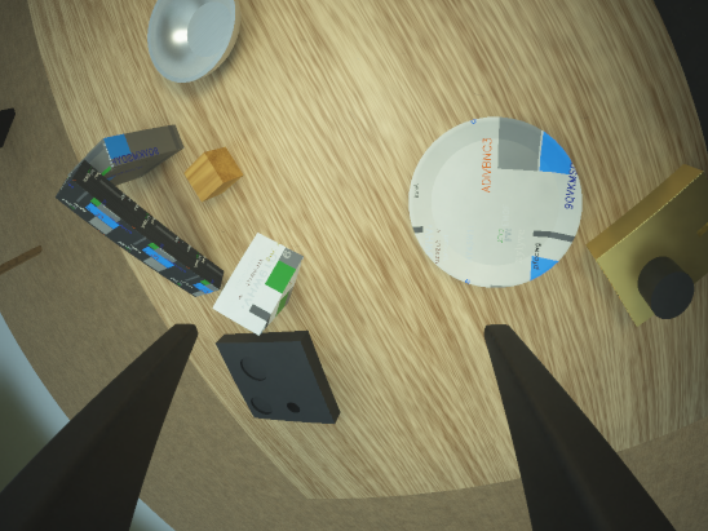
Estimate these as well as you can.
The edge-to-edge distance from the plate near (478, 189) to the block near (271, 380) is 7 inches.
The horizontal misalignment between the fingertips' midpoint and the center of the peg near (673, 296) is 9 inches.
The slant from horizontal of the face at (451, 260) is 26°.
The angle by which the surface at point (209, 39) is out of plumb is 90°.
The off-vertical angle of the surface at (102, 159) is 89°.
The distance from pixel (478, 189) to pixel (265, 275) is 9 inches.
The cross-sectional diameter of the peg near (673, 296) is 2 inches.
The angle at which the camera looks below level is 60°.
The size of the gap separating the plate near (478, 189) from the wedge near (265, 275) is 5 inches.
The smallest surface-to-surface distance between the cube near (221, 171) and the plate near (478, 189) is 7 inches.
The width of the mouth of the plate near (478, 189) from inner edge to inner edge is 6 inches.
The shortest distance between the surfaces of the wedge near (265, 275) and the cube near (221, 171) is 2 inches.
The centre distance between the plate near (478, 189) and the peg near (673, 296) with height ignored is 7 inches.
